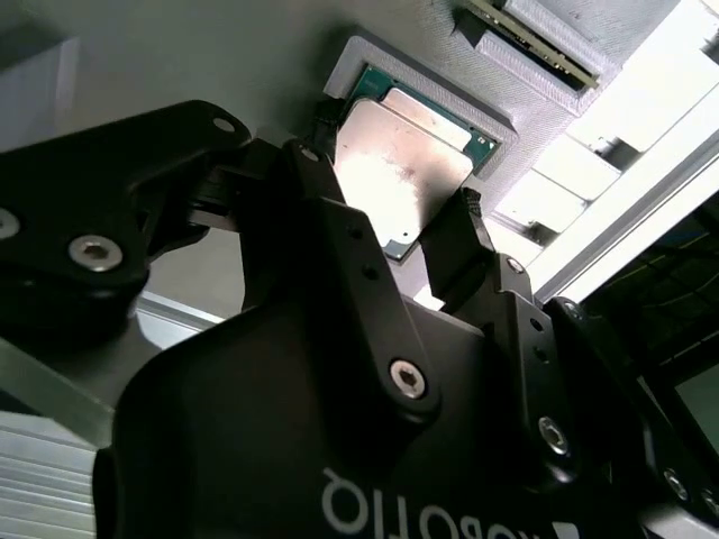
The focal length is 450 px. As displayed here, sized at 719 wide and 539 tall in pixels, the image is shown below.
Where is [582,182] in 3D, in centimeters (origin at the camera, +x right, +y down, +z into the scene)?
(8.4, -3.2, 16.4)

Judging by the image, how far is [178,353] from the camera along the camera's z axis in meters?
0.07

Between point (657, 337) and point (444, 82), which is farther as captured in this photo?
point (657, 337)

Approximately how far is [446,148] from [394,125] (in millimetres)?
20

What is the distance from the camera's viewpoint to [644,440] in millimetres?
91

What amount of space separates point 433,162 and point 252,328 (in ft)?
0.32

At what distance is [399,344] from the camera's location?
73 millimetres

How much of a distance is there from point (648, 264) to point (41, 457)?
55.19 inches

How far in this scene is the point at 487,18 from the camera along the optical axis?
0.352ft

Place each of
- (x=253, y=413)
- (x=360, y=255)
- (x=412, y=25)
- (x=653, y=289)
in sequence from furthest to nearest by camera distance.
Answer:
(x=653, y=289), (x=412, y=25), (x=360, y=255), (x=253, y=413)

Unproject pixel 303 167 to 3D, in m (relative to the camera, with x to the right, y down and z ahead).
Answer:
(-0.013, -0.025, 0.110)

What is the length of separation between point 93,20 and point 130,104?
2.4 cm

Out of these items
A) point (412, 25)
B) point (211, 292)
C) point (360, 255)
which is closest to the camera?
point (360, 255)

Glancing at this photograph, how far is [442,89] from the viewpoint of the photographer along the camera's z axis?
12.7cm

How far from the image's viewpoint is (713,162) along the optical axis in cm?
15.7

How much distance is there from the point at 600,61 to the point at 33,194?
0.12 metres

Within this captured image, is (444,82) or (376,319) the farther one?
(444,82)

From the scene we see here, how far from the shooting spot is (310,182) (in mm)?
105

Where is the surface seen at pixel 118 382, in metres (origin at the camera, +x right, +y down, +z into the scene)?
(-0.034, 0.016, 0.063)

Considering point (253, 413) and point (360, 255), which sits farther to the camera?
point (360, 255)

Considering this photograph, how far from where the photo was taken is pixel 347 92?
0.432ft

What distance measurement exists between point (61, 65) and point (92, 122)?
0.02 metres

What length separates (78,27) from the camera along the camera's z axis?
12.4 centimetres
